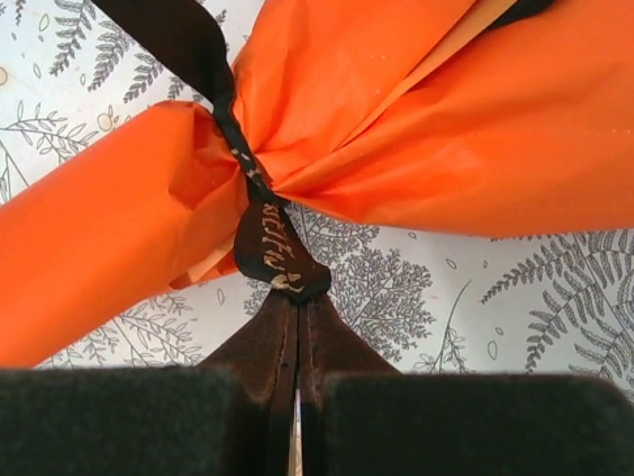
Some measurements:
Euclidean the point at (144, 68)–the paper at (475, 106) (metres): 0.149
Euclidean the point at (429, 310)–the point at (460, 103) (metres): 0.101
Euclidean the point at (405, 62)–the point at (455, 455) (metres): 0.169
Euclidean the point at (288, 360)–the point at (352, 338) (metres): 0.016
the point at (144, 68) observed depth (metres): 0.231
